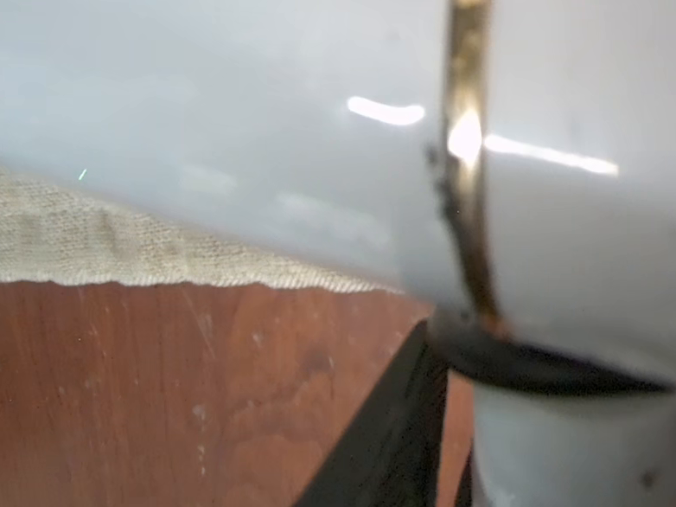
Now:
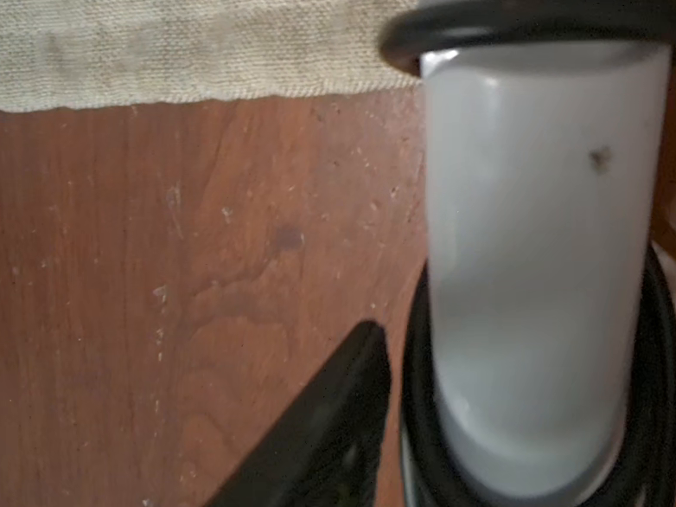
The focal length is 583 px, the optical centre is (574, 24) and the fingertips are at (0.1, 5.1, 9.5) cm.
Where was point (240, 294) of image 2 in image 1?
[275, 413]
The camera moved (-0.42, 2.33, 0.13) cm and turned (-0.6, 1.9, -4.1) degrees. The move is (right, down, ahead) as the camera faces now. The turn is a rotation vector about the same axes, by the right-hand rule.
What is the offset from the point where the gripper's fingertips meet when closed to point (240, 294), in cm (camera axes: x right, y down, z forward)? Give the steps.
Match in image 1: (275, 413)
Lens distortion: small, but non-square pixels can throw off triangulation
Estimated depth ≈ 15.2 cm
Right of the camera ≈ -8.7 cm
Down from the camera ≈ 6.6 cm
Offset = (right, down, depth) - fingertips = (-8.7, 6.6, 15.2) - (0.1, 5.1, 9.5) = (-8.8, 1.5, 5.7) cm
Between the fingers? no
